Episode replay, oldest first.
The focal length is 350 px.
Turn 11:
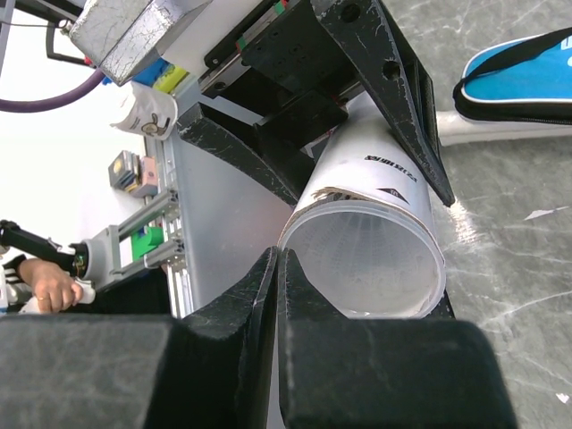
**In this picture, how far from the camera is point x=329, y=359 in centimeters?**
It's roughly 3.1 cm from the lens.

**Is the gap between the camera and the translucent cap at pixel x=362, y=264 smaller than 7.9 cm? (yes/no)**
No.

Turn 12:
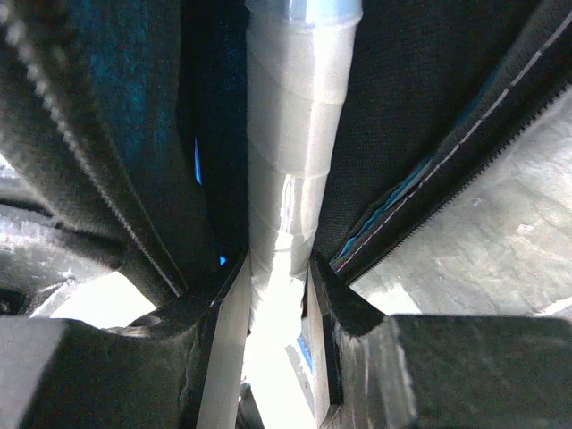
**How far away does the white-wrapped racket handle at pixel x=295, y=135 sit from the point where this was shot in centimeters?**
The camera is 9.4 cm from the white-wrapped racket handle at pixel x=295, y=135.

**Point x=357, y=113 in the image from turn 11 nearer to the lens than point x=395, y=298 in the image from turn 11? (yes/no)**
No.

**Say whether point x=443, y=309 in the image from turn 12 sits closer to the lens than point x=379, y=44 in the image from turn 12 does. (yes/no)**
No.

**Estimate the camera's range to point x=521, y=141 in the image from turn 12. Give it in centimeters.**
About 8.2 cm from the camera.

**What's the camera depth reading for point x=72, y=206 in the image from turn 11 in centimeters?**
About 219.0 cm.

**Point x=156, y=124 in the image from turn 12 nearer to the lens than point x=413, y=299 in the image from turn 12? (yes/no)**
Yes.

